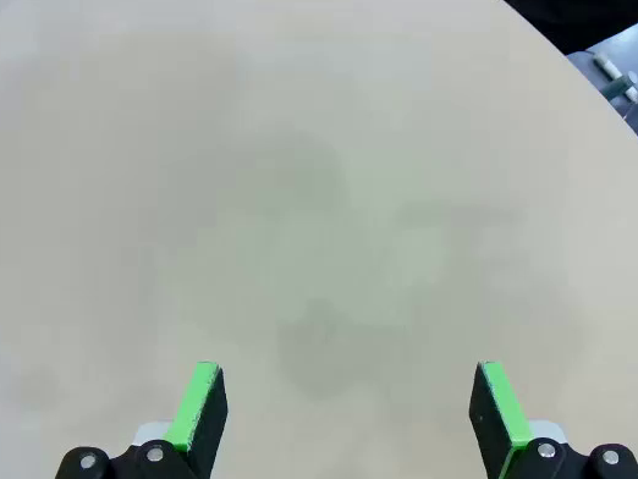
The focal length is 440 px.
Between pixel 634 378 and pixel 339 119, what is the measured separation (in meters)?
0.313

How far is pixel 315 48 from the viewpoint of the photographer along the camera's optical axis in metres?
0.289

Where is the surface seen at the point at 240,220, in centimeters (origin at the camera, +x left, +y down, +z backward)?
(4.7, -1.1, -26.4)

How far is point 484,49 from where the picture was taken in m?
0.311

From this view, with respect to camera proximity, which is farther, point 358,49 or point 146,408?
point 358,49

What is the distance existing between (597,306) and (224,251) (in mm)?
274

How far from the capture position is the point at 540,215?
0.965 ft

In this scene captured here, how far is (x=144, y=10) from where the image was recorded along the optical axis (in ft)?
0.907

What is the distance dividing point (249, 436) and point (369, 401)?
0.076 meters

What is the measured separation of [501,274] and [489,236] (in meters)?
0.027

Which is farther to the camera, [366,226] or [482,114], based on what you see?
[482,114]

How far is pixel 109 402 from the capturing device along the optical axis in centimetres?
23.6

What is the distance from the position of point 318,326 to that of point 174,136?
0.488ft

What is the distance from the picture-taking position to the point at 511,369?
10.74 inches

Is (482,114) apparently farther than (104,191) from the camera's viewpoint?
Yes

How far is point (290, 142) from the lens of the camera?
0.275m

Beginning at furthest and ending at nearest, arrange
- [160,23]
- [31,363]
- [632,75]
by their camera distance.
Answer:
[632,75] > [160,23] > [31,363]

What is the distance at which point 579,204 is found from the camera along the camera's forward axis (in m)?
0.302

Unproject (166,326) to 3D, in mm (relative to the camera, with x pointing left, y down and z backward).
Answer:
(90, 51, -248)

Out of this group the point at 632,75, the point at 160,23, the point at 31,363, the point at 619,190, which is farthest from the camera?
the point at 632,75

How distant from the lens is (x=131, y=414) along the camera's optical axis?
236mm

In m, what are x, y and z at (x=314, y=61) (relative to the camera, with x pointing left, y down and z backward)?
(0.004, -0.122, -0.287)

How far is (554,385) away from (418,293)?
5.02 inches
